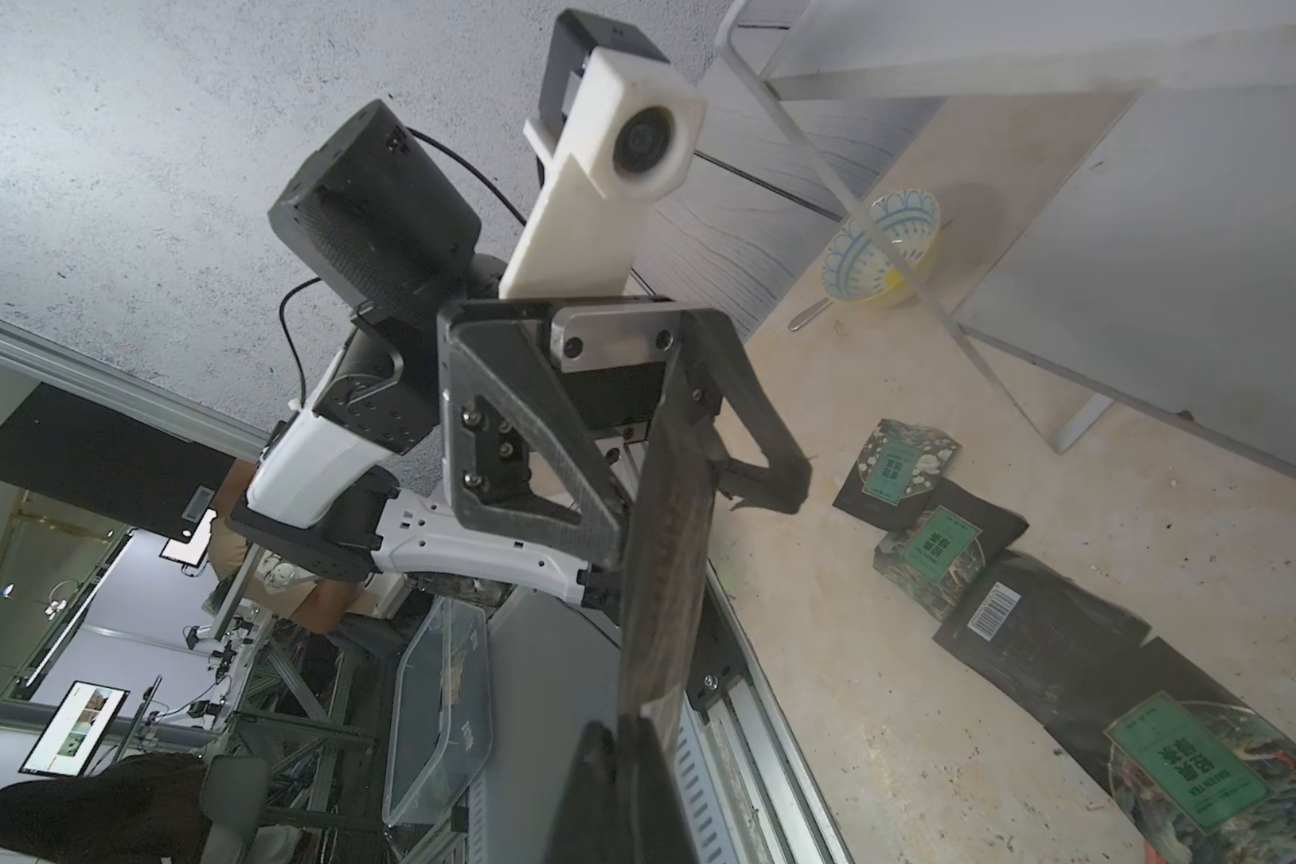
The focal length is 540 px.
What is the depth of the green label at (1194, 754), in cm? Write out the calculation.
Physical span ≈ 3.5 cm
Endpoints: (1161, 788), (1213, 736)
Span in the image = √((1213 - 1161)² + (788 - 736)²) = 74 px
Distance from the camera = focal length × physical span / span in the image = 540 × 3.5 / 74 = 25.5 cm
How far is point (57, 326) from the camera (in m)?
0.60
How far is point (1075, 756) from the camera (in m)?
0.30
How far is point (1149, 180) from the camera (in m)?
0.25
